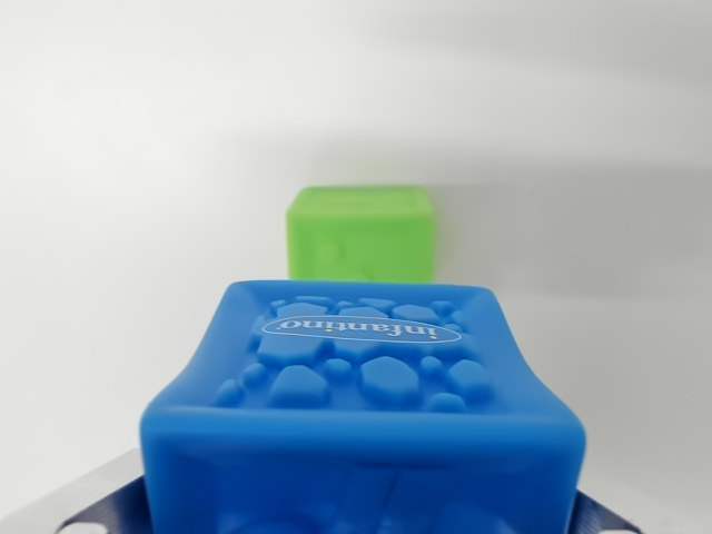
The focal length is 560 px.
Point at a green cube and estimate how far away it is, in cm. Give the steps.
Pixel: (369, 234)
Opposite edges: (287, 234), (434, 234)
Size in pixels = 434 − 287 = 147 px
Physical size ≈ 5.4 cm
Distance from the camera = focal length × physical size / size in pixels = 560 × 5.4 / 147 = 20.6 cm
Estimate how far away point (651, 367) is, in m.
0.277
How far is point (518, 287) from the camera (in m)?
0.266
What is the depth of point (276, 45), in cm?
23.7
